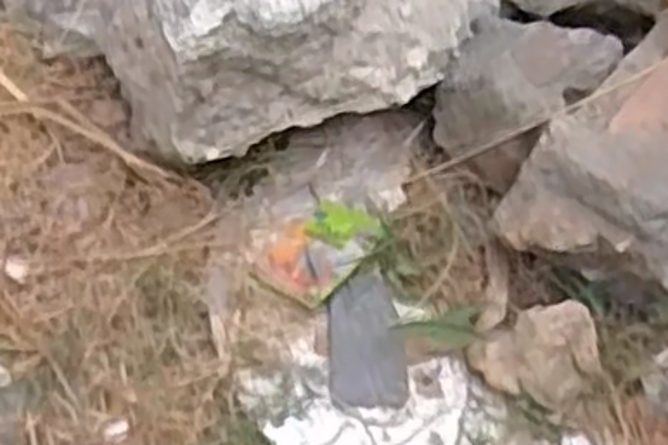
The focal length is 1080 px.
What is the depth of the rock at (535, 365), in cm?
83.2
